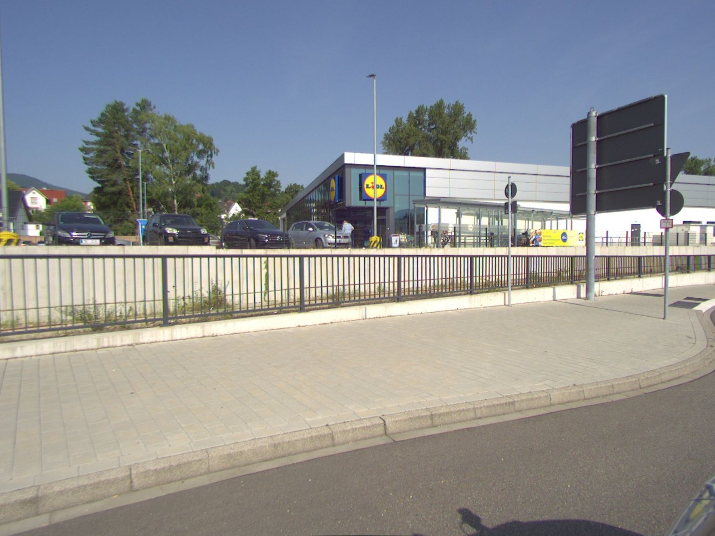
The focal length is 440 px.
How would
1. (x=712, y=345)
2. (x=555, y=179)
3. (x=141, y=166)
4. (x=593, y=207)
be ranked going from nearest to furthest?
(x=712, y=345) < (x=593, y=207) < (x=555, y=179) < (x=141, y=166)

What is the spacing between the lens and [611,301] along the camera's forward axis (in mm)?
12731

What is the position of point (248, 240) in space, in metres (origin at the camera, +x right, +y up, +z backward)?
(-4.17, 0.99, -17.08)

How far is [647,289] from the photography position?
54.1ft

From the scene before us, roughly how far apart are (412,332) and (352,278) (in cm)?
1223

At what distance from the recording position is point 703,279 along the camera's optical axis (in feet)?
65.5

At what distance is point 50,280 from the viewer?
13.3 metres

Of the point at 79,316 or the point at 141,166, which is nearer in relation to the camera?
the point at 79,316

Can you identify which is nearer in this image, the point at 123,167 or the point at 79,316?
the point at 79,316

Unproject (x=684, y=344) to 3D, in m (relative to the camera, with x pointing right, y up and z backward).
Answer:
(5.32, -1.20, -7.16)

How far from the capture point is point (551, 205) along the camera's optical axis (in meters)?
38.5

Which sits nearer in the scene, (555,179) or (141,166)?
(555,179)

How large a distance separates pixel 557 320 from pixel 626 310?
286 cm

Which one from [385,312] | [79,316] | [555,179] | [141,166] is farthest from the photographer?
[141,166]

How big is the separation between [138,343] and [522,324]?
6.88 metres

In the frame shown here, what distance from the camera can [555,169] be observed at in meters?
38.0

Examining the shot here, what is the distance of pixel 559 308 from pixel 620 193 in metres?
4.51

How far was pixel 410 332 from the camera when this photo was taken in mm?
7703

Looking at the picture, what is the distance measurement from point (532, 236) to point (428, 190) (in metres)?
9.79

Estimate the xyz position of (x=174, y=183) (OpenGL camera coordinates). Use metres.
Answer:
(-29.90, 13.21, -72.69)

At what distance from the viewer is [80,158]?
212 feet

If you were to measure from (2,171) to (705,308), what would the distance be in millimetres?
20048

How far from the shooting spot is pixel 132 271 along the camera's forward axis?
14630 millimetres
